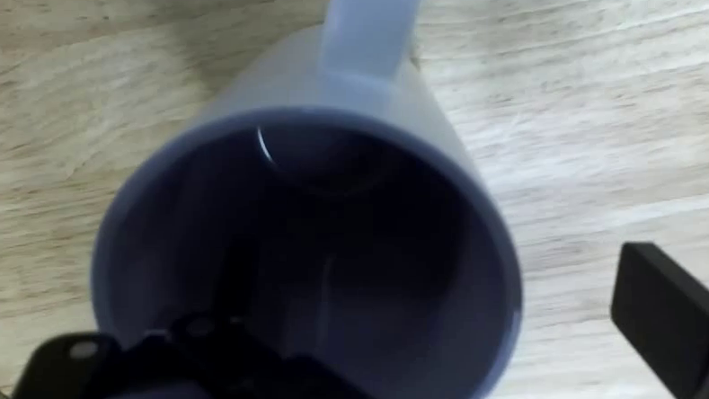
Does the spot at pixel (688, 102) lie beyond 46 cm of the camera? No
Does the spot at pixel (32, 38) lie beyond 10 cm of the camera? Yes
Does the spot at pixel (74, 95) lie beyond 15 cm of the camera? Yes
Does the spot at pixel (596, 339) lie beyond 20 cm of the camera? Yes
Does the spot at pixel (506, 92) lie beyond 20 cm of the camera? Yes
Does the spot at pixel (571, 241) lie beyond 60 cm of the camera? No
